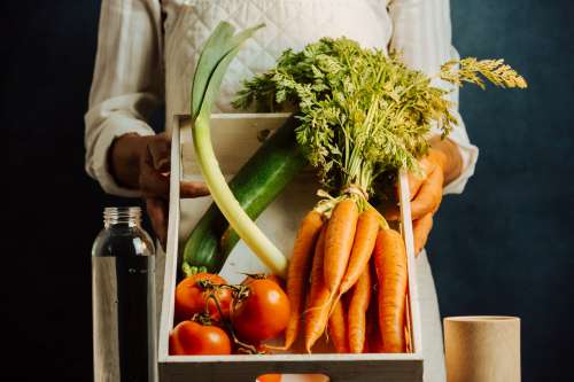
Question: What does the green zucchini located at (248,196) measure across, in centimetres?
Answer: 5.3 centimetres.

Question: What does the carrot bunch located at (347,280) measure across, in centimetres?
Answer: 14.2 centimetres.

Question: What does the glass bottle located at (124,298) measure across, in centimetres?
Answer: 7.3 centimetres.

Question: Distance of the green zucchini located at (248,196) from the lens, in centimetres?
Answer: 139.3 centimetres.

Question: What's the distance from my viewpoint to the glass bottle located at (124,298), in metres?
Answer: 1.303 metres.

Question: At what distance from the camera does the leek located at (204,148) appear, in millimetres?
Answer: 1351 millimetres.

